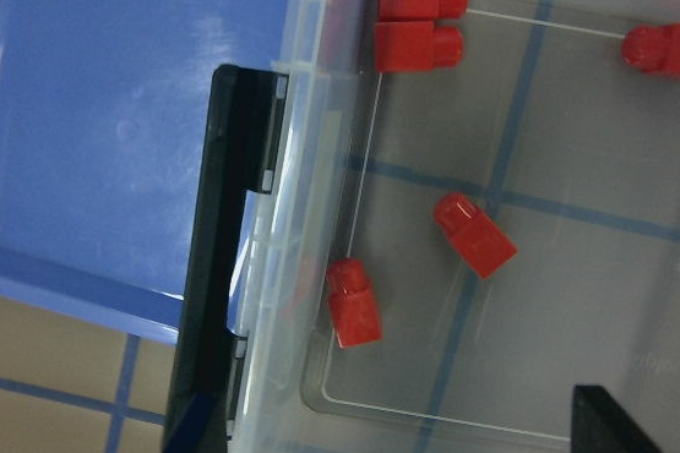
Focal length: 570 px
How far apart are the jaw tips and the red block seen at column 472, row 232? Roughly is fine. Tell me briefly. -> The gap is 22 cm.
